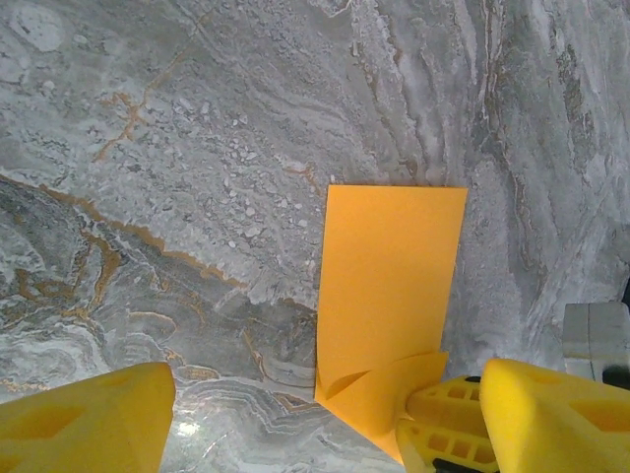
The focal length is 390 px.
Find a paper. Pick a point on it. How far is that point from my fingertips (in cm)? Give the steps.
Where the fingertips would meet: at (325, 382), depth ≈ 9.3 cm
Paper: at (390, 236), depth ≈ 19.0 cm
Ahead = object depth - fingertip depth = 19.0 - 9.3 = 9.7 cm
Right of the fingertips ≈ 3.3 cm
Down from the fingertips ≈ -3.5 cm
Total distance = sqrt(ahead^2 + right^2 + down^2) = sqrt(9.7^2 + 3.3^2 + (-3.5)^2) = 10.8 cm
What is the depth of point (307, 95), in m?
0.145
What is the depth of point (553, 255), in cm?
32.9
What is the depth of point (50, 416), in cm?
7.1
